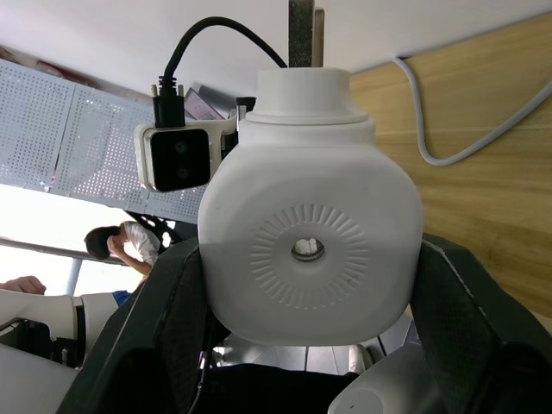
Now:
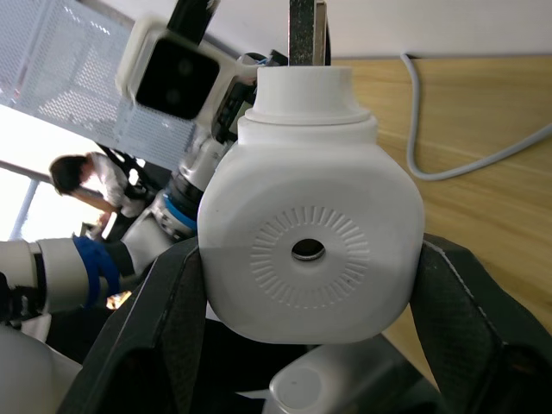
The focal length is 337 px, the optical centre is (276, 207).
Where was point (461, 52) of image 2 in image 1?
[448, 39]
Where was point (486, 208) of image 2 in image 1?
[511, 175]
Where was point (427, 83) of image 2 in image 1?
[423, 76]
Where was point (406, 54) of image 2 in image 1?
[398, 57]
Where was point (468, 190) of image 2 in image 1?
[488, 163]
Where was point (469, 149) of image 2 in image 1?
[479, 124]
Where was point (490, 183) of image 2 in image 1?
[508, 150]
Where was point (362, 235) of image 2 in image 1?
moved
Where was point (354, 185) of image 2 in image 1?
moved
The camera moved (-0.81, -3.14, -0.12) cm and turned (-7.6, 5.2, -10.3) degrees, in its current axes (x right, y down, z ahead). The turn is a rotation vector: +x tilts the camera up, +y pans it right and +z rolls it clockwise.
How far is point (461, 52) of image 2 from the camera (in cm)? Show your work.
Same point in image 1: (448, 39)
Lens distortion: small
With the camera's turn undone = (448, 39) rotated by (7.6, -5.2, 10.3) degrees = (453, 22)
Parallax in y = 22 − 52 = -30 px
Pixels from centre = 22 − 207 = -185 px
Depth = (focal length × move down − pixels from centre × move ahead) / parallax = (337 × (-3.14) − (-185) × (-0.12)) / (-30) = (-1058.18 − 22.2) / (-30) = -1080.38 / (-30) = 36.0 cm
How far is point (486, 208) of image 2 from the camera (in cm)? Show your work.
Same point in image 1: (511, 175)
Lens distortion: small
With the camera's turn undone = (511, 175) rotated by (7.6, -5.2, 10.3) degrees = (477, 171)
Parallax in y = 171 − 208 = -37 px
Pixels from centre = 171 − 207 = -36 px
Depth = (focal length × move down − pixels from centre × move ahead) / parallax = (337 × (-3.14) − (-36) × (-0.12)) / (-37) = (-1058.18 − 4.32) / (-37) = -1062.5 / (-37) = 28.7 cm
